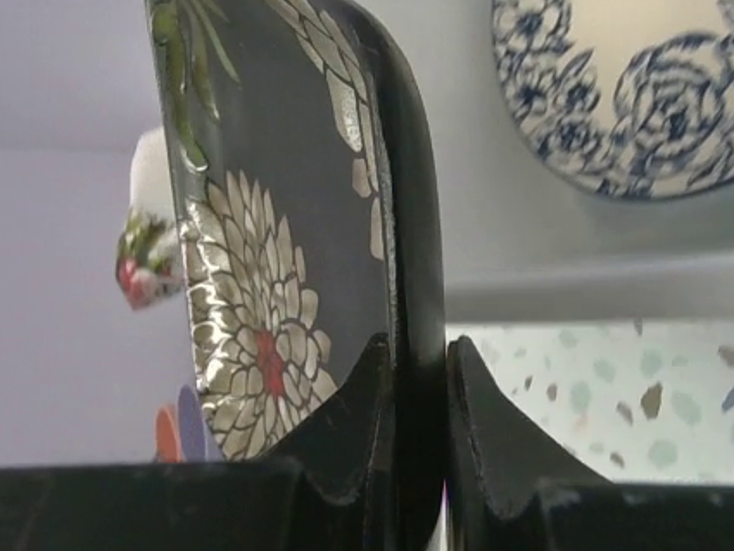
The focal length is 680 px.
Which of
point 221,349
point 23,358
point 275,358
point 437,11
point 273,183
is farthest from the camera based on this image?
point 23,358

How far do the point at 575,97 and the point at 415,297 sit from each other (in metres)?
0.226

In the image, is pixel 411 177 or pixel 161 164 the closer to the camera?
pixel 411 177

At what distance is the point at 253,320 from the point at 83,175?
79.2 centimetres

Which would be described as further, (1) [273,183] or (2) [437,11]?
(2) [437,11]

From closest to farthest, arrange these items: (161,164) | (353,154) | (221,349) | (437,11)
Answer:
(353,154)
(221,349)
(437,11)
(161,164)

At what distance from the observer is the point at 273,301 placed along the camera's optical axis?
0.240 m

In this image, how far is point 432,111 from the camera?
34.5 cm

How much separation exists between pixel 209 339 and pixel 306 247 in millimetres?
106

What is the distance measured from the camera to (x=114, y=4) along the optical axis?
0.620 metres

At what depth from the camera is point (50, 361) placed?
897 mm

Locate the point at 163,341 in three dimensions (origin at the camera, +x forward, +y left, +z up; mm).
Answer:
(968, 280, -90)

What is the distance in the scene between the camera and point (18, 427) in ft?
2.841

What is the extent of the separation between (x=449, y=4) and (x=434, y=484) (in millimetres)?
299

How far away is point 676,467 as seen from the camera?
1.092 feet

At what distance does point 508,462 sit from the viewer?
0.257 feet

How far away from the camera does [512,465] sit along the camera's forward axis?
0.253ft

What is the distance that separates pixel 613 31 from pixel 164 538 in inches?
12.00

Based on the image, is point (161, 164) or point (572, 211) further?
point (161, 164)

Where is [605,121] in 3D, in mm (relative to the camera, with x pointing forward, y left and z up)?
(291, -105, 68)

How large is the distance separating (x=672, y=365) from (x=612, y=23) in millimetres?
169

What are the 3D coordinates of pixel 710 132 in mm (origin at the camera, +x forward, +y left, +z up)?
(243, -129, 54)

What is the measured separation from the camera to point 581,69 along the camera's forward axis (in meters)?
0.305
